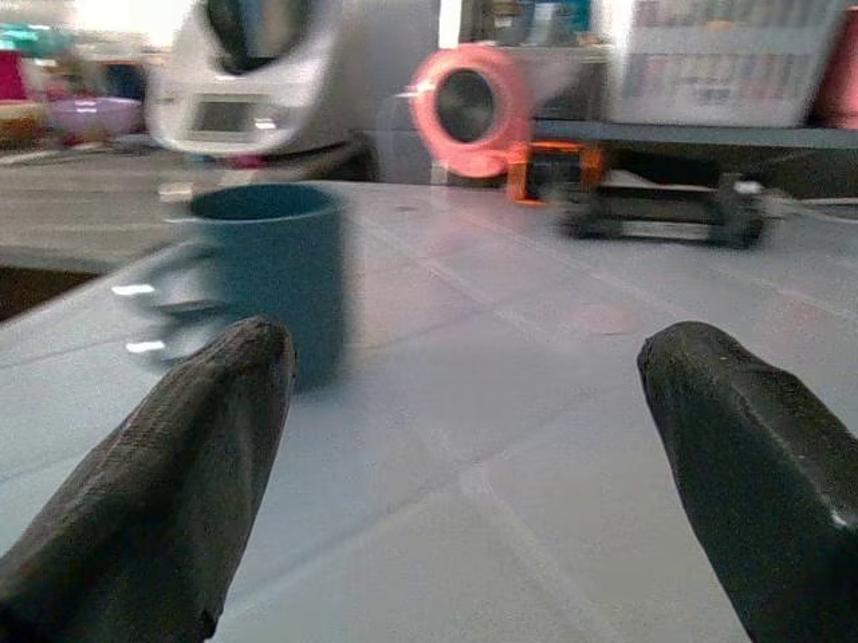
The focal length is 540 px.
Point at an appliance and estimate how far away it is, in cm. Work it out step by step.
Position in the image: (251, 81)
Opposite edges: (152, 78), (349, 78)
Apparent span = 349 − 152 = 197 px
Physical span ≈ 31.3 cm
Depth = focal length × physical span ÷ apparent span = 540 × 31.3 ÷ 197 = 85.8 cm
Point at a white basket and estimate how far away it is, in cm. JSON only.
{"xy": [740, 63], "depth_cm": 58.2}
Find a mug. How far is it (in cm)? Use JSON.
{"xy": [260, 247], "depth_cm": 22.1}
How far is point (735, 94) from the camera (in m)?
0.597
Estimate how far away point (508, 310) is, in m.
0.360
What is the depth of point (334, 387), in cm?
27.5
